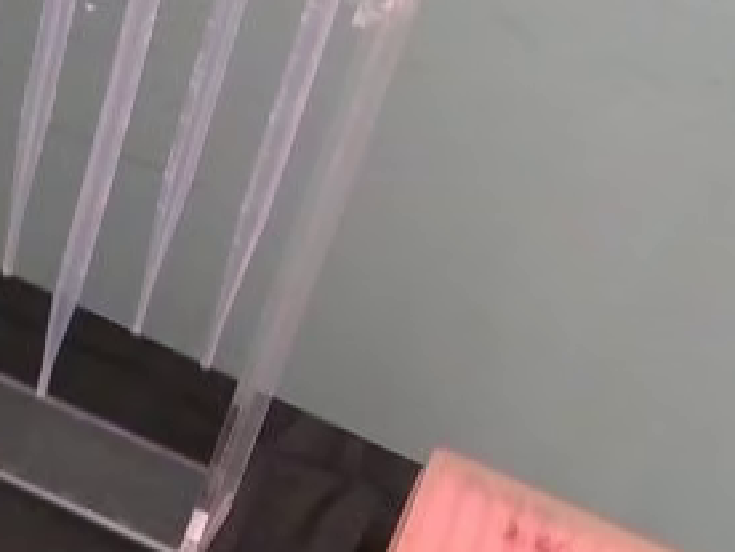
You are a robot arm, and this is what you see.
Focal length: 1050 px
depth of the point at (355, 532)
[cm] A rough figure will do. 36 centimeters
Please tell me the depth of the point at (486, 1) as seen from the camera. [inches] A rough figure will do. 25 inches
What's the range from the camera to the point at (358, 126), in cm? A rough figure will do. 28 centimeters
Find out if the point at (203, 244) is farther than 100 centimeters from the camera No
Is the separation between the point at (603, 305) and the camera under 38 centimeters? No
